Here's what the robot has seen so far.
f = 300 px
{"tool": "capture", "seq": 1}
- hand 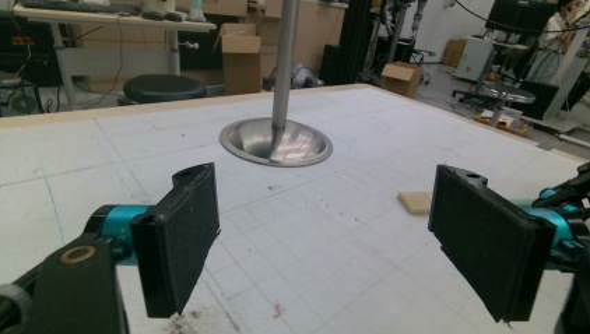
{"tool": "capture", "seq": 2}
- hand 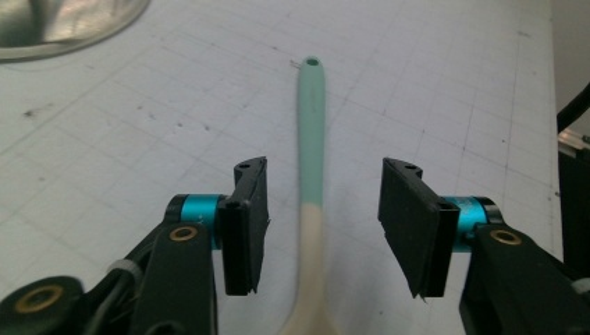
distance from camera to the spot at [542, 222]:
15 centimeters.
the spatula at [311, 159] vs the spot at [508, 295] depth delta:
10 centimeters.
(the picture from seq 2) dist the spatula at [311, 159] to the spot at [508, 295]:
11 centimeters.
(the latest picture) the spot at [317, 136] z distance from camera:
16 centimeters.
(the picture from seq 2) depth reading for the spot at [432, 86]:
20 centimeters.
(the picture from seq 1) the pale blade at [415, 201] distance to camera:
31 centimeters.
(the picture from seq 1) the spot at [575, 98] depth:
314 centimeters.
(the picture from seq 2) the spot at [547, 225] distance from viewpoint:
15 centimeters.
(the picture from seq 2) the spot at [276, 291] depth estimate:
12 centimeters.
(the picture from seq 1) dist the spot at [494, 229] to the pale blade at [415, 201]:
25 centimeters.
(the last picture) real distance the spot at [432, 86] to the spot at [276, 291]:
16 centimeters.
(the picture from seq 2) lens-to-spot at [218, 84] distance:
18 centimeters.
